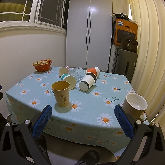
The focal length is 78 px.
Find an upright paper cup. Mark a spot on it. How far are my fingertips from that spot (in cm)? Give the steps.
Where the fingertips would meet: pixel (83, 105), depth ≈ 12.9 cm
Upright paper cup: pixel (60, 93), depth ≈ 25.7 cm
Forward = object depth − fingertip depth = 25.7 − 12.9 = 12.8 cm
Right of the fingertips ≈ -7.5 cm
Down from the fingertips ≈ -0.5 cm
Total distance = √(forward² + right² + down²) = √(12.8² + (-7.5)² + (-0.5)²) = 14.8 cm
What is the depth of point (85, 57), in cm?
171.1
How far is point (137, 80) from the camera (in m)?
1.047
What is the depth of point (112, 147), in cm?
30.2
